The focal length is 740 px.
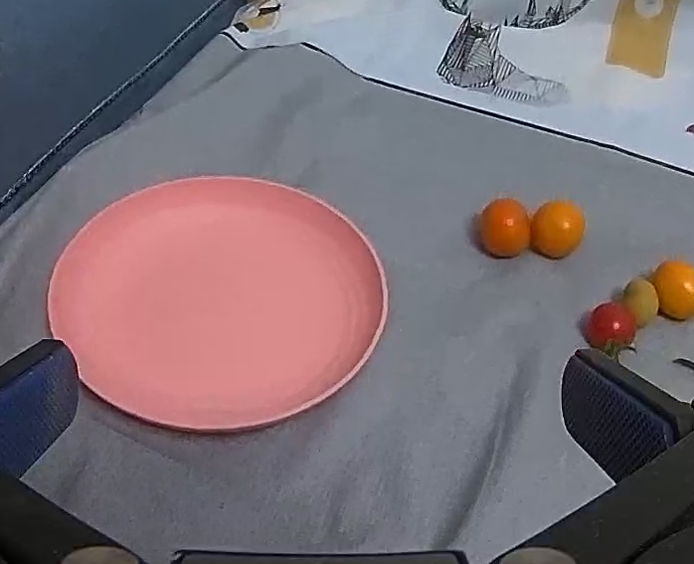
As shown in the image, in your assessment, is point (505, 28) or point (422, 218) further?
point (505, 28)

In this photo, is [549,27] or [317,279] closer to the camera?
[317,279]

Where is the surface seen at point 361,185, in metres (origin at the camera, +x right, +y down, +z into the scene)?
(0.011, -0.071, 0.551)

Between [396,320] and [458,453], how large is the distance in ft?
0.328

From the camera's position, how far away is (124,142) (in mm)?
534

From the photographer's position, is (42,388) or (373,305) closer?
(42,388)

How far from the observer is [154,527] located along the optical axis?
0.354 metres

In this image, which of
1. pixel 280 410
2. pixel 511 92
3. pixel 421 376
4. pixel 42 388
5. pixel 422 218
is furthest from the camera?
pixel 511 92

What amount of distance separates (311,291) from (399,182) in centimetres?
13.7

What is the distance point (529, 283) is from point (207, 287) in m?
0.210

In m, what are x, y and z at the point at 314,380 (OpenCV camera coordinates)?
(-0.018, 0.056, 0.419)

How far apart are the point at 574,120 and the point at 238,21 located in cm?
34.4

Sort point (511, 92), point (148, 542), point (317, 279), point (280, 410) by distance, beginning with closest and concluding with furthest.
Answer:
point (148, 542) < point (280, 410) < point (317, 279) < point (511, 92)

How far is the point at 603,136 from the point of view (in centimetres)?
60.9

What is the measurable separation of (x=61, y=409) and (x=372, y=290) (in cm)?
33.3

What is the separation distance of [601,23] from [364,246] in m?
0.398

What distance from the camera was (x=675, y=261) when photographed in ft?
1.544

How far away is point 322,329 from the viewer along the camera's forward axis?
445 mm

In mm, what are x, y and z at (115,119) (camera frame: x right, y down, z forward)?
(-186, -127, 568)

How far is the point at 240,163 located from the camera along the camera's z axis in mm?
550

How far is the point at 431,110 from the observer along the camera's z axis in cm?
62.0

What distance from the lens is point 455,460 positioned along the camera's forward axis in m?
0.392

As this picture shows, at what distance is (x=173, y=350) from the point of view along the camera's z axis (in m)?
0.427
